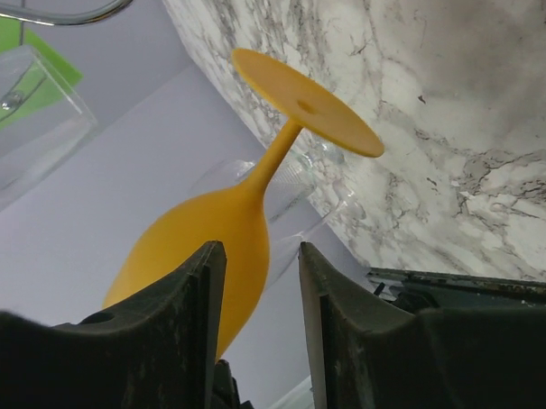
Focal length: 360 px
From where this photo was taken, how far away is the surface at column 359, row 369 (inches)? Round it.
2 in
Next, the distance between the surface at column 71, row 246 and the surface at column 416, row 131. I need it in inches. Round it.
37 in
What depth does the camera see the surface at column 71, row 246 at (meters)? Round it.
0.93 m
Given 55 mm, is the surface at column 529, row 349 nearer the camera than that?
yes
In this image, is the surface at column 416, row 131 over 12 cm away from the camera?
yes
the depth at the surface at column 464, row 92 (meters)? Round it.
0.17 m
